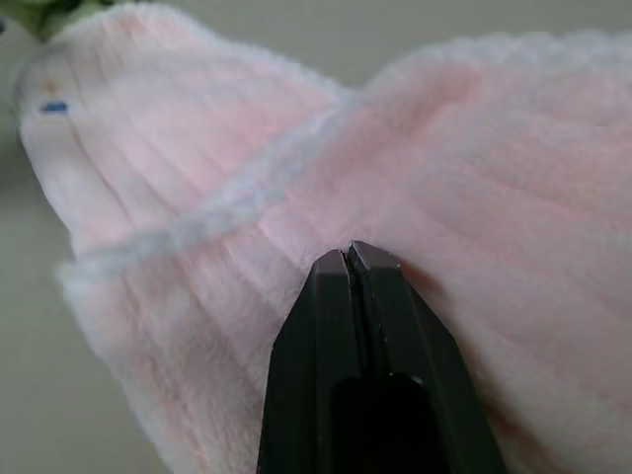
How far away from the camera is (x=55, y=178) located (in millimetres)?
144

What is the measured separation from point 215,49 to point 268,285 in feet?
0.47

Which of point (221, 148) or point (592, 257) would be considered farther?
point (221, 148)

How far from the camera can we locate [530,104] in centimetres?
9.4

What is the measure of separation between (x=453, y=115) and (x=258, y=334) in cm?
7.5

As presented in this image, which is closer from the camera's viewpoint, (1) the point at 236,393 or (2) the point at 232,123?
(1) the point at 236,393

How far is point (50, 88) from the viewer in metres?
0.19

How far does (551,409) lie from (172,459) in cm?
7.1

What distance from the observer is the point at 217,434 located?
76 millimetres

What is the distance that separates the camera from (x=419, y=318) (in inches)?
2.65

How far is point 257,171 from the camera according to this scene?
12.1cm

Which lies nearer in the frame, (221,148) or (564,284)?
(564,284)

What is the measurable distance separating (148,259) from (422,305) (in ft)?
0.24

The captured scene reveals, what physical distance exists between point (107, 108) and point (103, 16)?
103 mm

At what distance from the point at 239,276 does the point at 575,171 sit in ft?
0.26

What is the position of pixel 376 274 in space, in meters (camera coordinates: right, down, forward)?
(0.012, 0.007, 0.074)

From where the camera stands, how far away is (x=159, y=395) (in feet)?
0.27

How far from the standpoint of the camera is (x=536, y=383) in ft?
0.23

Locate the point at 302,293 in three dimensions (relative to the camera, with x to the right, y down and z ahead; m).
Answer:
(-0.002, 0.011, 0.075)

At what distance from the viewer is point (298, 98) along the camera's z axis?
14.4 centimetres

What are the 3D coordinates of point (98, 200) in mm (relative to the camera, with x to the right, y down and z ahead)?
(-73, -11, 133)
